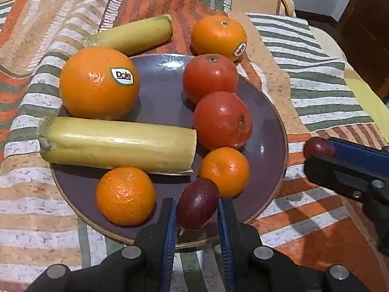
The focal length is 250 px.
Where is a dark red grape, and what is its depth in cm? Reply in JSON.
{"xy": [197, 204], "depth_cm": 11.3}
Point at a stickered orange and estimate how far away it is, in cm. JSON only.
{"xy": [218, 37], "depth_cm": 24.8}
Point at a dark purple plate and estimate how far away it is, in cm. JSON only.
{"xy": [264, 132], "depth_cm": 21.1}
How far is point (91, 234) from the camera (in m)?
0.146
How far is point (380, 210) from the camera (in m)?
0.087
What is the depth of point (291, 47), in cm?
32.7
